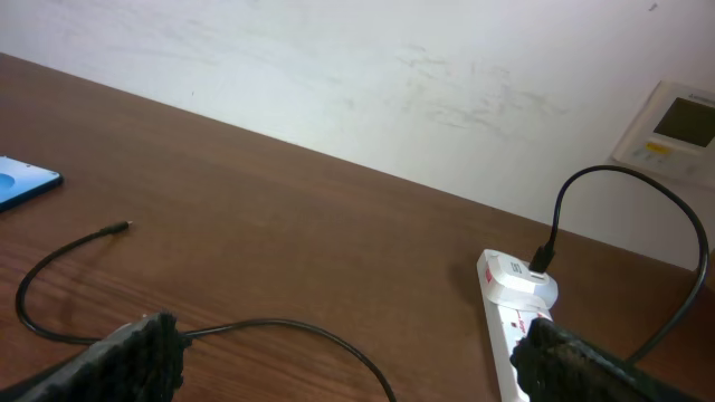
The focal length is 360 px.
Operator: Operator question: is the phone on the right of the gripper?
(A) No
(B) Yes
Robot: (A)
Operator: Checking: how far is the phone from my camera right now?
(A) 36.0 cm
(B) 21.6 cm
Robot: (A)
